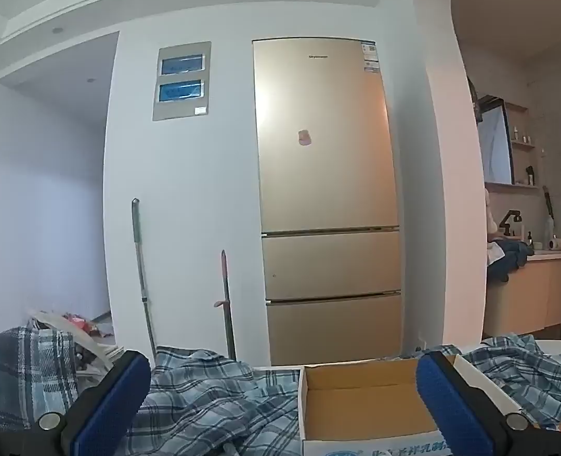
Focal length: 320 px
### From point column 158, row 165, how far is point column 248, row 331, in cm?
104.2 centimeters.

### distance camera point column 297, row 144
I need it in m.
1.171 meters.

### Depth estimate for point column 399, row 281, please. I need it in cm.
116.5 centimeters.

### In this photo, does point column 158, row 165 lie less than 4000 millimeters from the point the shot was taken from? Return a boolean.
True

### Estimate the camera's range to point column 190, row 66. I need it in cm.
168.4 centimeters.

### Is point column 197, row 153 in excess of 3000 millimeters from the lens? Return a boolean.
False

